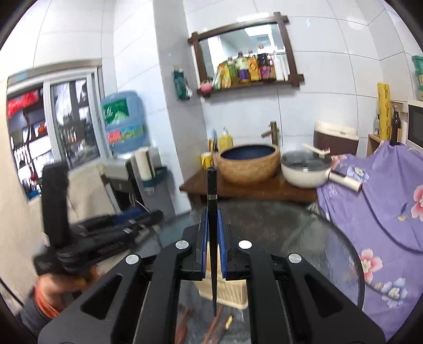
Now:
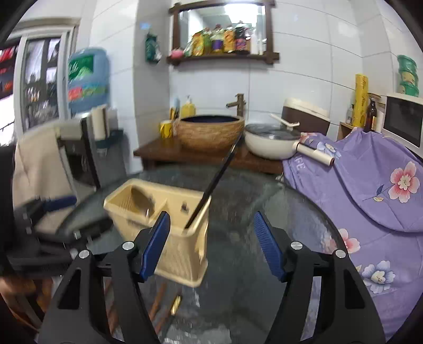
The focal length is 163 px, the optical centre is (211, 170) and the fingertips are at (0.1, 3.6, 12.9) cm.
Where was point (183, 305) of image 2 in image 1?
[234, 322]
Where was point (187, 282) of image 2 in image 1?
[237, 305]
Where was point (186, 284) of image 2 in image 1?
[236, 306]
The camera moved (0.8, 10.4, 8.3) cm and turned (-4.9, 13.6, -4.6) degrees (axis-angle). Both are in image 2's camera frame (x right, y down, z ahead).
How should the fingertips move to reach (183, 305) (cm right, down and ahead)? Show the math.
In image 1: (234, 322)
Lens distortion: too large to triangulate
Depth ≈ 19.7 cm
Right of the camera ≈ -4.7 cm
Down from the camera ≈ 22.2 cm
Offset = (right, down, depth) − fingertips = (-4.7, 22.2, 19.7) − (0.1, 3.6, 12.9) = (-4.8, 18.6, 6.8) cm
Would closing now pinch that exact spot? no
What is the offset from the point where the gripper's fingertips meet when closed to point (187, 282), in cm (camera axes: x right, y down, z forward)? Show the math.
In image 1: (237, 305)
Lens distortion: too large to triangulate
Depth ≈ 23.5 cm
Right of the camera ≈ -4.2 cm
Down from the camera ≈ 19.5 cm
Offset = (right, down, depth) − fingertips = (-4.2, 19.5, 23.5) − (0.1, 3.6, 12.9) = (-4.3, 15.9, 10.6) cm
Would closing now pinch that exact spot? no
